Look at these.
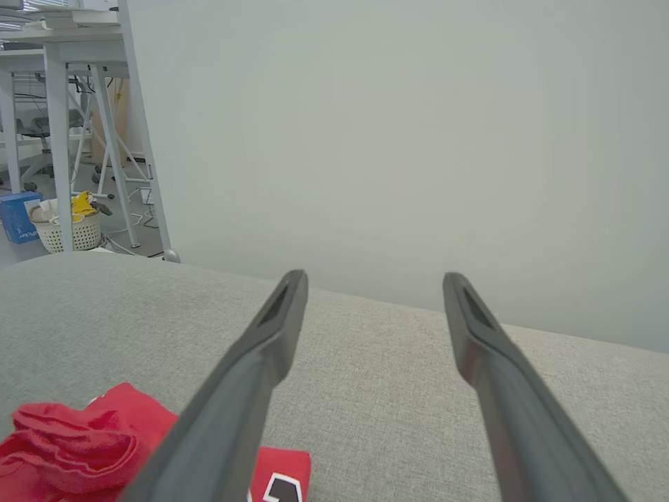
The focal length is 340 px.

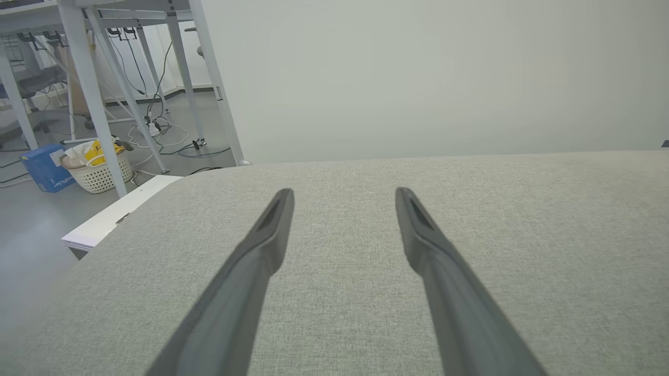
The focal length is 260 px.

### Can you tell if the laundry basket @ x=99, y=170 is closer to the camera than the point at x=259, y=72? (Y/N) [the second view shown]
N.

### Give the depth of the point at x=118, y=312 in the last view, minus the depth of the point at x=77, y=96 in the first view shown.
-92 inches.

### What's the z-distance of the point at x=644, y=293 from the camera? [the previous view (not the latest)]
Approximately 21 inches.

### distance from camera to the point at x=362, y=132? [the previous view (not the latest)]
Approximately 24 inches.

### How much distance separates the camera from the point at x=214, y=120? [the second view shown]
Approximately 80 inches.

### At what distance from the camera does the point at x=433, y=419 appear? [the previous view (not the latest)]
Approximately 11 inches.

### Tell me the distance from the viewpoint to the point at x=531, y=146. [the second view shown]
Approximately 26 inches.

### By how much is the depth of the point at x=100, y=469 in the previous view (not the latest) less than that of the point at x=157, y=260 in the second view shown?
4 inches.

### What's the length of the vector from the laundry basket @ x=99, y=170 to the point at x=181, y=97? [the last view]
Approximately 77 inches.

